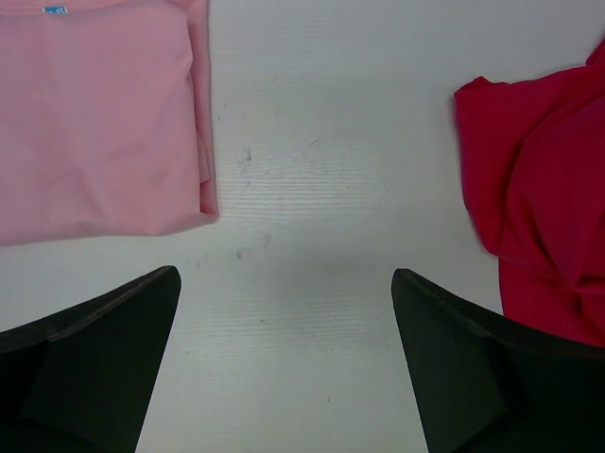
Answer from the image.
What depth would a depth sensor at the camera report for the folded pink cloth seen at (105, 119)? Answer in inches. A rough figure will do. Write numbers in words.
Twelve inches
